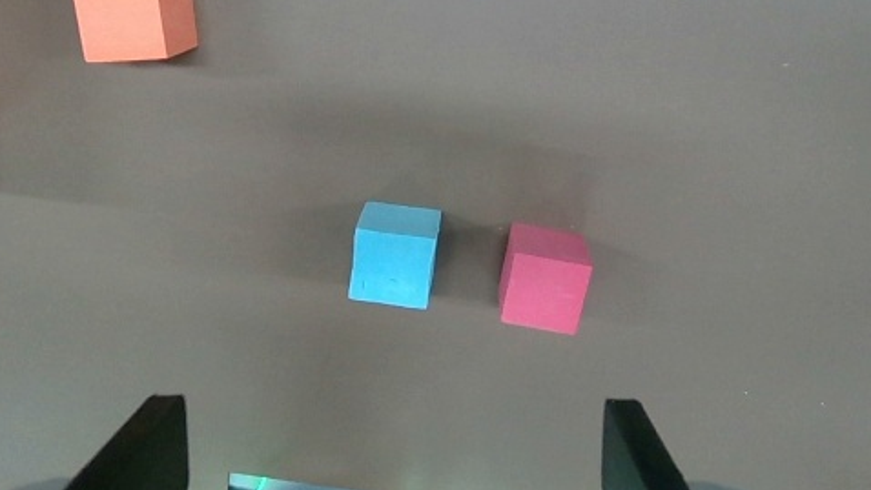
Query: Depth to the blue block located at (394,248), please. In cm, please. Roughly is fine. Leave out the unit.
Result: 52
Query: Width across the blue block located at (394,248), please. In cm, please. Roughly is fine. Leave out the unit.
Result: 6
